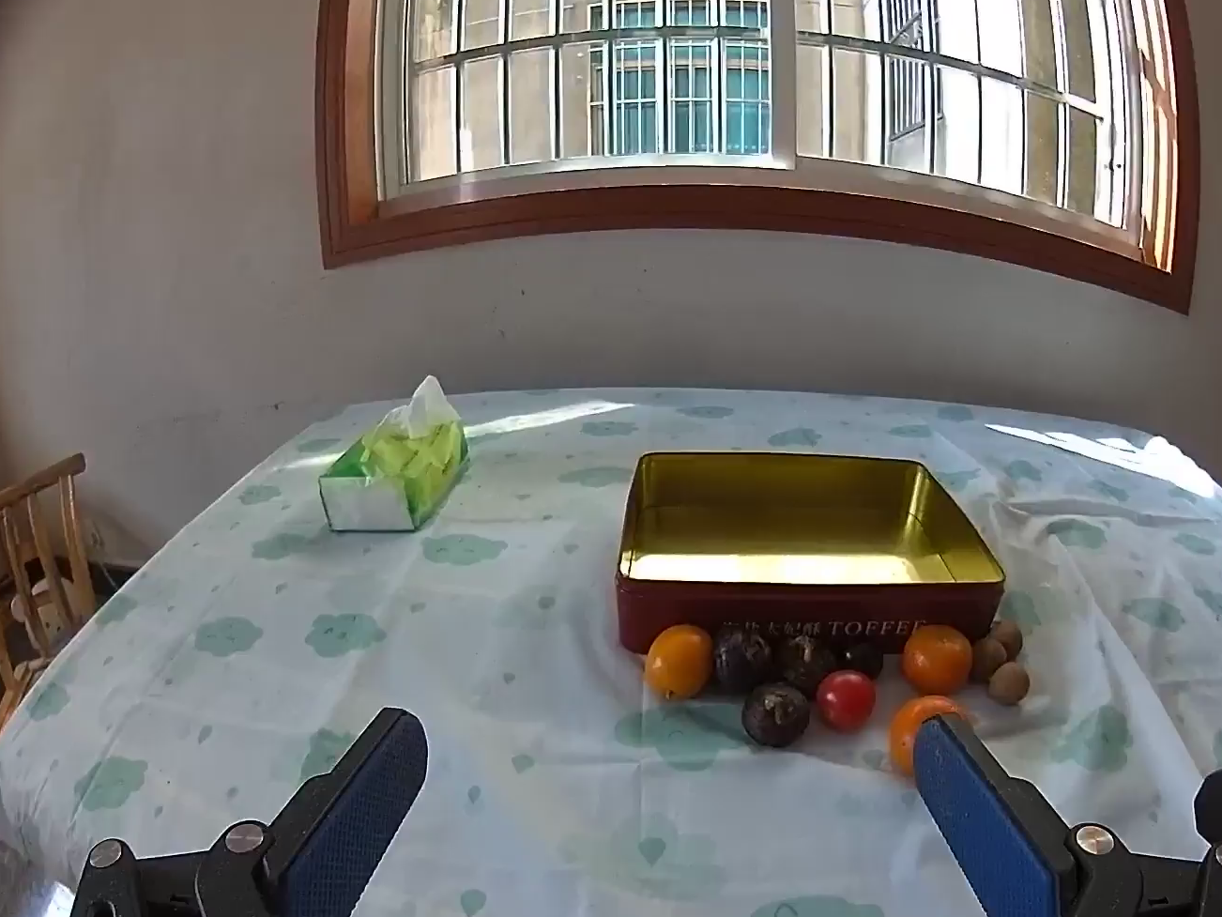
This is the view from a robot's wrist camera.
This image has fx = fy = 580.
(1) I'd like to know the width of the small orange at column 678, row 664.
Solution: Approx. 3.4 centimeters
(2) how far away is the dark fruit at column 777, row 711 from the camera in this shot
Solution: Approx. 26.9 centimeters
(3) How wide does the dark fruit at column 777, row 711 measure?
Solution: Approx. 3.4 centimeters
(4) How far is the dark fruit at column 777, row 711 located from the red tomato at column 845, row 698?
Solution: Approx. 3.5 centimeters
